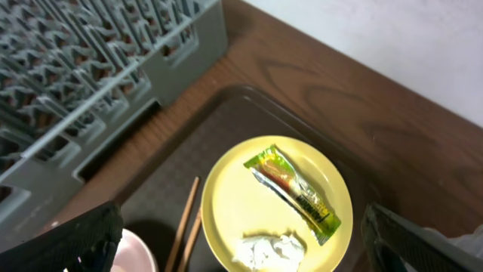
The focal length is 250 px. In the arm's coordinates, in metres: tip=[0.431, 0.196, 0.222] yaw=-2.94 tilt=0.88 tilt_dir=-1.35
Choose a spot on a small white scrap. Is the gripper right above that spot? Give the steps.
Small white scrap: pixel (264, 252)
Where the gripper would land: (245, 244)
Offset right in the image ≈ 0.023 m
Offset up in the image ≈ -0.009 m
Image right, in the arm's axes = (cos(yaw), sin(yaw)) = (cos(-2.94), sin(-2.94)) = (-0.980, -0.200)
Image up, in the arm's axes = (-sin(yaw), cos(yaw)) = (0.200, -0.980)
Move = offset right × image right + offset up × image up = 0.023 × (-0.980, -0.200) + (-0.009) × (0.200, -0.980) = (-0.024, 0.004) m
Target = tip + move = (0.431, 0.196) + (-0.024, 0.004) = (0.407, 0.200) m
Distance to move = √((-0.024)² + 0.004²) = 0.024 m
Lined up (within 0.02 m)? 0.024 ≥ 0.02, so no
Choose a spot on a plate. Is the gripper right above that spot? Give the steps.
Plate: pixel (244, 210)
Where the gripper would land: (245, 244)
Offset right in the image ≈ -0.001 m
Offset up in the image ≈ 0.040 m
Image right, in the arm's axes = (cos(yaw), sin(yaw)) = (cos(-2.94), sin(-2.94)) = (-0.980, -0.200)
Image up, in the arm's axes = (-sin(yaw), cos(yaw)) = (0.200, -0.980)
Move = offset right × image right + offset up × image up = -0.001 × (-0.980, -0.200) + 0.040 × (0.200, -0.980) = (0.009, -0.039) m
Target = tip + move = (0.431, 0.196) + (0.009, -0.039) = (0.440, 0.157) m
Distance to move = √(0.009² + (-0.039)²) = 0.040 m
Lined up (within 0.02 m)? 0.040 ≥ 0.02, so no
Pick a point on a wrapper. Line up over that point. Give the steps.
Wrapper: pixel (274, 171)
Where the gripper would land: (245, 244)
Offset right in the image ≈ 0.039 m
Offset up in the image ≈ 0.089 m
Image right, in the arm's axes = (cos(yaw), sin(yaw)) = (cos(-2.94), sin(-2.94)) = (-0.980, -0.200)
Image up, in the arm's axes = (-sin(yaw), cos(yaw)) = (0.200, -0.980)
Move = offset right × image right + offset up × image up = 0.039 × (-0.980, -0.200) + 0.089 × (0.200, -0.980) = (-0.020, -0.095) m
Target = tip + move = (0.431, 0.196) + (-0.020, -0.095) = (0.411, 0.101) m
Distance to move = √((-0.020)² + (-0.095)²) = 0.097 m
Lined up already (within 0.02 m)? 0.097 ≥ 0.02, so no
